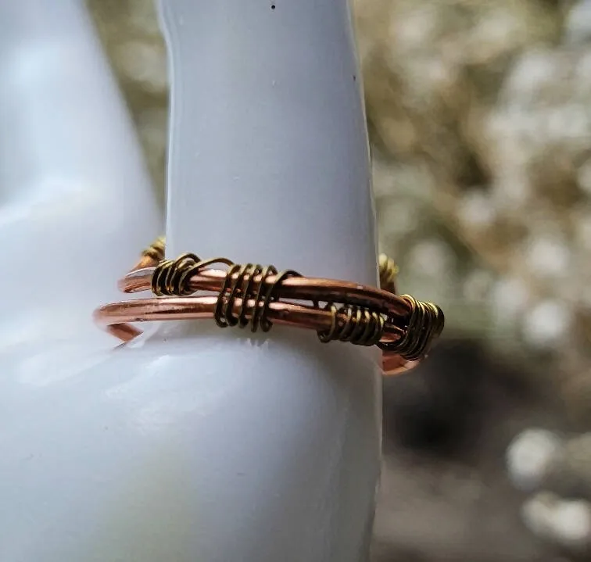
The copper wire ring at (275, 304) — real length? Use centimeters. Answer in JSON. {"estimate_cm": 2.0}
